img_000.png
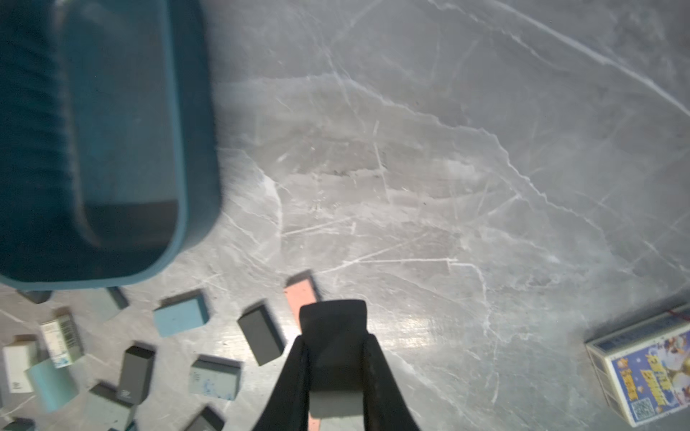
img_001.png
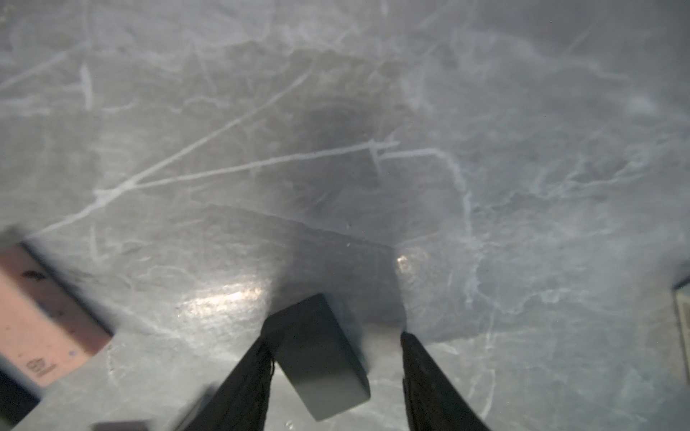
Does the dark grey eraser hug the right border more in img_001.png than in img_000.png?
yes
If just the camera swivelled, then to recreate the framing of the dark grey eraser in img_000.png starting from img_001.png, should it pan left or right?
right
